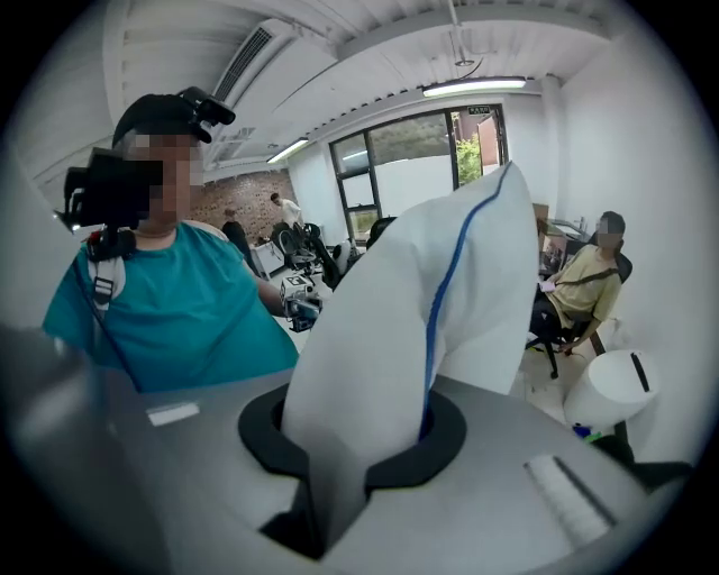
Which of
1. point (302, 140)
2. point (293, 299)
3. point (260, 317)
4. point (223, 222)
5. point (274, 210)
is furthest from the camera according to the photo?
point (274, 210)

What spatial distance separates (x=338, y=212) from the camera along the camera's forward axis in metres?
4.01

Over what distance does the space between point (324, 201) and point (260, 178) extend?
171.5cm

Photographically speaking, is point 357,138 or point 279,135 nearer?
point 279,135

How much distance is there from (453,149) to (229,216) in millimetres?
4534

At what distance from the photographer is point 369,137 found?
9.521ft

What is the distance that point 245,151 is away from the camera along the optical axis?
8.364 ft

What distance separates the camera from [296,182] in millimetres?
4089

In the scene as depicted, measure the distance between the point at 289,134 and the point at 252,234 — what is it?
234.3 centimetres

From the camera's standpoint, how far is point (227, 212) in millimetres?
2939

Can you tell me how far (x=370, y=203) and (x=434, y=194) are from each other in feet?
4.71

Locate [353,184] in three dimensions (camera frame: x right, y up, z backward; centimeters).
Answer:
(-9.8, 226.6, -366.5)

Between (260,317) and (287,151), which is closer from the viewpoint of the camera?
(260,317)

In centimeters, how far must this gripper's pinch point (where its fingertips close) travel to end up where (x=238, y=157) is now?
444.4

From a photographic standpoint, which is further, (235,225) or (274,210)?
(274,210)

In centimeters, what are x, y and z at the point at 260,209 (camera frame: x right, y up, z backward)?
(-235.7, 175.1, -362.2)

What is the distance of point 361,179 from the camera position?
350.0 centimetres

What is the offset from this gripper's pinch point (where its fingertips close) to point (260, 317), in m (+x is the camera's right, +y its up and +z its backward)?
(-0.228, -0.033, -0.268)

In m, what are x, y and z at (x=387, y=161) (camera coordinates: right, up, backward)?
(0.604, 2.472, -3.042)

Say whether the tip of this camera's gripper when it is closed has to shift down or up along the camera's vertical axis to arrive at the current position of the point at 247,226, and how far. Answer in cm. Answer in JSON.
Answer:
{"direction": "up", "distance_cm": 133.7}

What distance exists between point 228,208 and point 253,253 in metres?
1.16

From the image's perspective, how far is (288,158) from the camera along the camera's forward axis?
3817mm

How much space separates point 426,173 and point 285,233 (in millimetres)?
2802

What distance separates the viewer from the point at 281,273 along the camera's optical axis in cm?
378.7

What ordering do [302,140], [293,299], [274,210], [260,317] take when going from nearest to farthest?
[260,317]
[293,299]
[302,140]
[274,210]

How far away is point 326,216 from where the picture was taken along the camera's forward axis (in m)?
4.17
